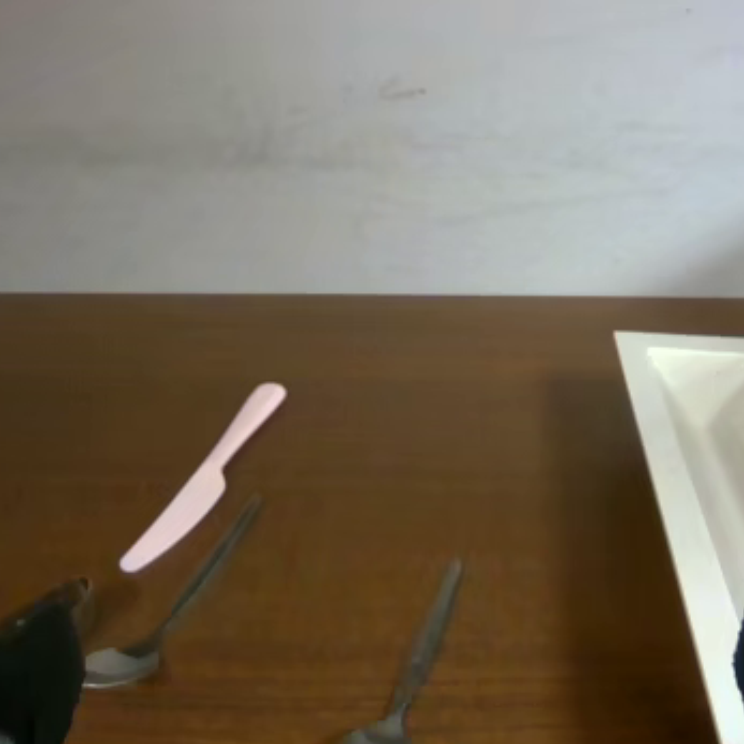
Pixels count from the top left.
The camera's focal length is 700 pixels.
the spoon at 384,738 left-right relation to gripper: left
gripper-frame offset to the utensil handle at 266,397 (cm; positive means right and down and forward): [-9.7, 13.5, 33.7]
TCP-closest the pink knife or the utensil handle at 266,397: pink knife
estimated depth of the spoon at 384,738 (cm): 25.8
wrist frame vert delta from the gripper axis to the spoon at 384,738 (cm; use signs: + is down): 15.8
